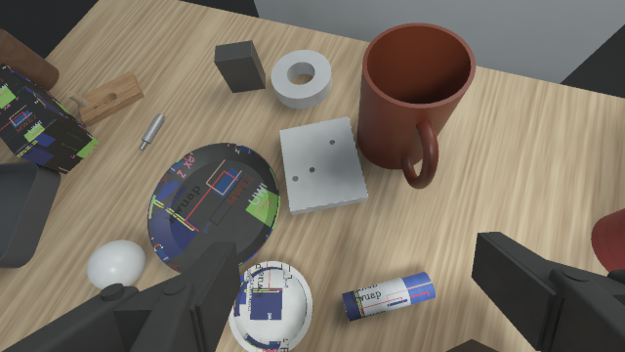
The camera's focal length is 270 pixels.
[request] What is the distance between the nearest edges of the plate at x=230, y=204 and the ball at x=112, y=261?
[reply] 0.4 inches.
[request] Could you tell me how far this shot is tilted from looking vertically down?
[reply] 22 degrees.
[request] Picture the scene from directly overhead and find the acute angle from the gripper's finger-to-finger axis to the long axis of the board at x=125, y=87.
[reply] 30 degrees.
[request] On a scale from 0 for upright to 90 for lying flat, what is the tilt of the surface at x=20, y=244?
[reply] 0 degrees.
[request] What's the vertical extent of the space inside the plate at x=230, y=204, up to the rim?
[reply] 0.5 inches.
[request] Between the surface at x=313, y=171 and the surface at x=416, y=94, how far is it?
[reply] 4.8 inches.
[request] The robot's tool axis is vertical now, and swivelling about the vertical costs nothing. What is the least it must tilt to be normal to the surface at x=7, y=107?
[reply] 0 degrees.
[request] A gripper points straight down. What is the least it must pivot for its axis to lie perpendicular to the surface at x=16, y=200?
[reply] 0 degrees.
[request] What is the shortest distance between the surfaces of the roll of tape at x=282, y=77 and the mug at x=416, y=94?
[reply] 2.0 inches.
